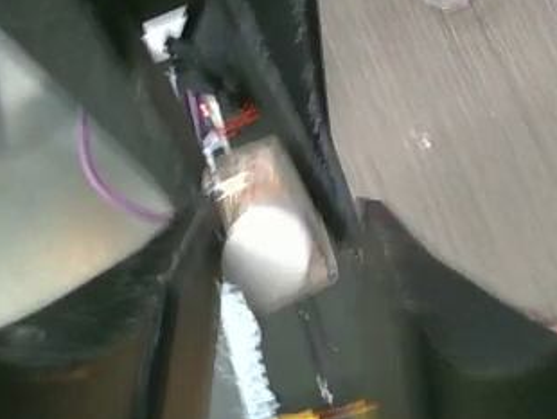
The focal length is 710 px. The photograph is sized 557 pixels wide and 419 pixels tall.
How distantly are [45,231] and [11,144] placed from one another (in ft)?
0.355

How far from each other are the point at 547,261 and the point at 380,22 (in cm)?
24.4

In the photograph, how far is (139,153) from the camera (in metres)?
0.155

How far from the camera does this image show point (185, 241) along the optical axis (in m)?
0.127

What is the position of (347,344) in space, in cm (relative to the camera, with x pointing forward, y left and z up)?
(56.5, -5.4, -10.4)

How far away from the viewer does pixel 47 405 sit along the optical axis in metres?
0.064

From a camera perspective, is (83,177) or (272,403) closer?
(272,403)

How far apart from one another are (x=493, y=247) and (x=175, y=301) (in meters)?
0.454

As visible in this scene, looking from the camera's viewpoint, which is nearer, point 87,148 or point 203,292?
point 203,292

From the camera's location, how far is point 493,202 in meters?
0.540

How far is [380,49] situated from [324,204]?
0.456m

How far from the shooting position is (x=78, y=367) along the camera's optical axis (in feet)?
0.231

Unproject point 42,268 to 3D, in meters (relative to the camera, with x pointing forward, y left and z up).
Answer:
(0.693, 0.227, -0.055)

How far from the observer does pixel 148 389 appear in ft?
0.341

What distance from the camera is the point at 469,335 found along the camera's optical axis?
0.250ft

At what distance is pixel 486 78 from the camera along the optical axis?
0.557 metres

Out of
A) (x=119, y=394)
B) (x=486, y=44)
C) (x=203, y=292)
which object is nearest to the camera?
(x=119, y=394)

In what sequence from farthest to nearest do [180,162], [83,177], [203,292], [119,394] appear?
[83,177] → [180,162] → [203,292] → [119,394]

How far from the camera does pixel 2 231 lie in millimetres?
720

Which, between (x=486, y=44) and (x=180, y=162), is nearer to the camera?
(x=180, y=162)

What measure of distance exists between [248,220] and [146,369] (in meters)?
0.037

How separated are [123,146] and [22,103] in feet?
2.107

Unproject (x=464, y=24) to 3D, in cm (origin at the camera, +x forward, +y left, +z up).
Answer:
(57.1, -15.6, 15.5)
